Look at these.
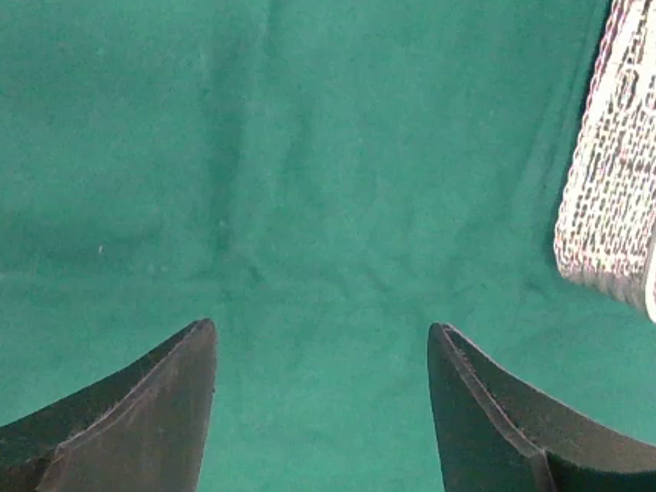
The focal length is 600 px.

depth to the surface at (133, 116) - 21.1 cm.
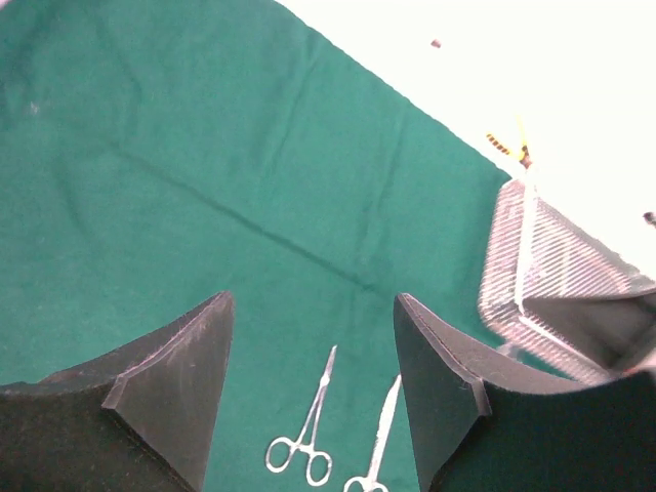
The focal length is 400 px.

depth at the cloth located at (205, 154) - 40.7 cm.
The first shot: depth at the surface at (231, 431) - 26.8 cm.
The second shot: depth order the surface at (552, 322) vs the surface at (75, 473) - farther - The surface at (552, 322).
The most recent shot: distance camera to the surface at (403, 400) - 43.6 cm.
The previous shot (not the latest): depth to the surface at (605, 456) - 6.7 cm.
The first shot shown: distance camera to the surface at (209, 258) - 24.0 cm.
